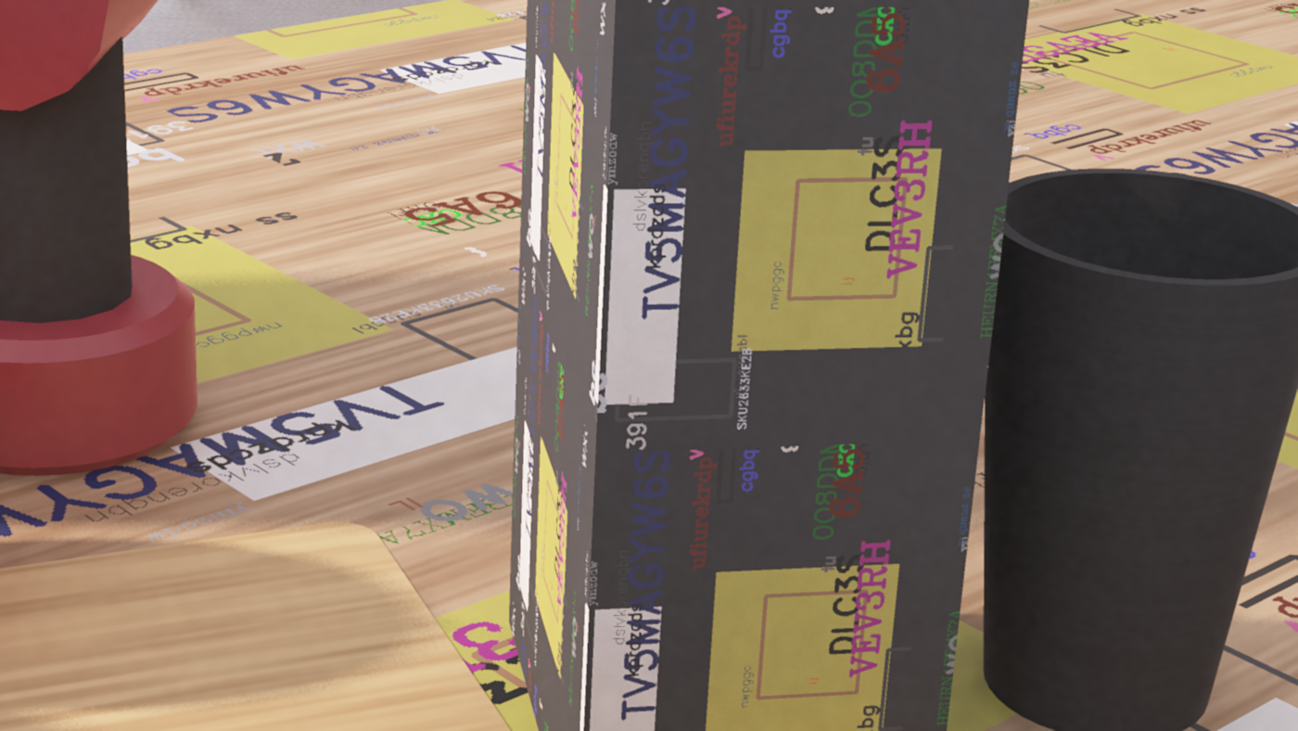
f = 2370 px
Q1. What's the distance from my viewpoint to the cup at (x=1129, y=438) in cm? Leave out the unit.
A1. 44.8

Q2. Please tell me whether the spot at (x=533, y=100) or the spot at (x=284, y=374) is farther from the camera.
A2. spot at (x=284, y=374)

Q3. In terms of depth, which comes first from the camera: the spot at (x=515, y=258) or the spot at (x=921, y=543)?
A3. spot at (x=921, y=543)

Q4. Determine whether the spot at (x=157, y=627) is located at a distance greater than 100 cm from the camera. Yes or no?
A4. no

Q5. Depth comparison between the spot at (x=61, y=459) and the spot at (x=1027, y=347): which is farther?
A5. spot at (x=61, y=459)

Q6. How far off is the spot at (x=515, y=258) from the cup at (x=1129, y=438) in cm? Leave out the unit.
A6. 30.6

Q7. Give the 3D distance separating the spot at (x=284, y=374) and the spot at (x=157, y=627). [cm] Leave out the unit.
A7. 13.9

